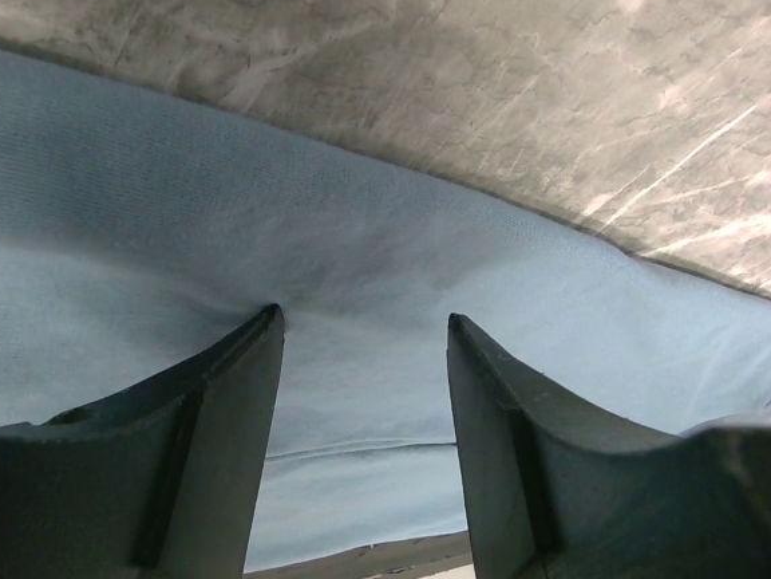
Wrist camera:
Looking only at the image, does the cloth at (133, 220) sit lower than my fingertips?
No.
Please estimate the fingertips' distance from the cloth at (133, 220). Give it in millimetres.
That's about 67 mm.
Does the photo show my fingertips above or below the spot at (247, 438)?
The fingertips appear above the spot at (247, 438) in the photo.
